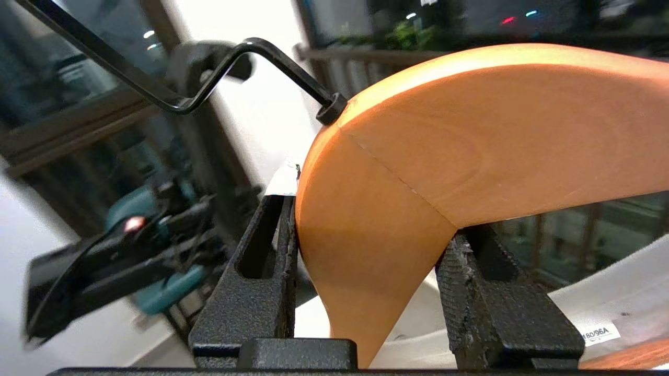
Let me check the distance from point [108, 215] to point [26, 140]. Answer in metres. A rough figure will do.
0.4 metres
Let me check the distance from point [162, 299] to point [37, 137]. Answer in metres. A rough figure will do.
0.8 metres
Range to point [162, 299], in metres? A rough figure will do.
1.2 metres
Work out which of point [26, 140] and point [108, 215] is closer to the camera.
Point [26, 140]
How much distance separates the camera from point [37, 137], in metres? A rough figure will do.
1.2 metres
